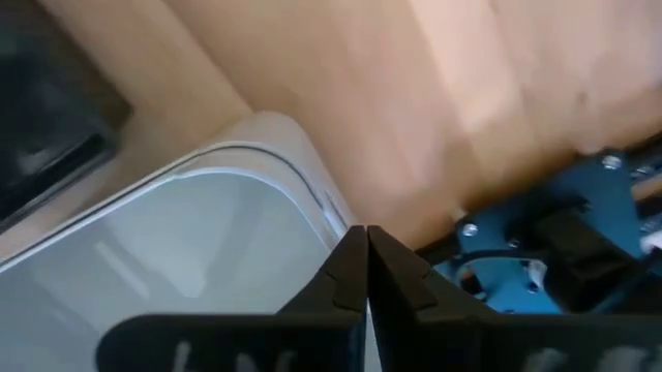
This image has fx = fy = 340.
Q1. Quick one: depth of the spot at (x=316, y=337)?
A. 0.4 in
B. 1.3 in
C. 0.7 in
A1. B

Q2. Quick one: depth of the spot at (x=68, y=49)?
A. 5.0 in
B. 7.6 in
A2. B

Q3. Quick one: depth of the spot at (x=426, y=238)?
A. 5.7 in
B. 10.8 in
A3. B

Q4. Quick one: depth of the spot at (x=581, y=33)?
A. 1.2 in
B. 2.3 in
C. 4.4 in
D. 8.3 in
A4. D

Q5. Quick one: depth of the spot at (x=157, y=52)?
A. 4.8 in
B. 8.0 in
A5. B

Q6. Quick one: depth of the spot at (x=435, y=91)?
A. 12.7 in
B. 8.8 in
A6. B

